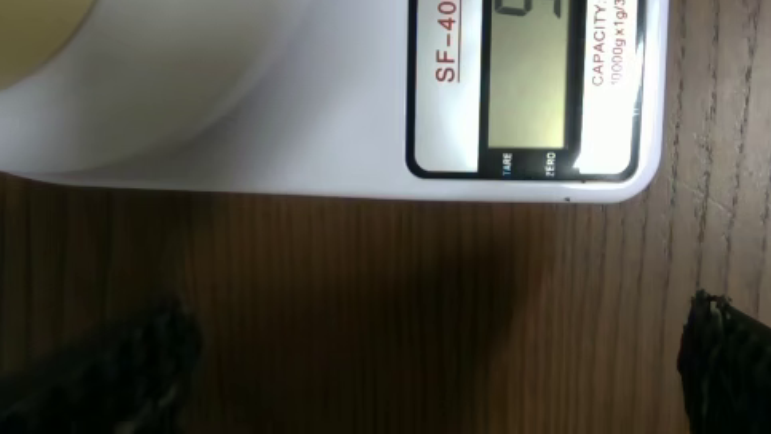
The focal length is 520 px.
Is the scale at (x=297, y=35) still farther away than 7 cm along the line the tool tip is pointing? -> Nope.
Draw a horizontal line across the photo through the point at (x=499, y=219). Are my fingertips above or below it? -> Below.
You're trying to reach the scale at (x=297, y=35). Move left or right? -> Left.
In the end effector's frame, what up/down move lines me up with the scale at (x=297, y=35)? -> Up: 4.2 cm.
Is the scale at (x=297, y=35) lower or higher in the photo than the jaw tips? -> Higher.
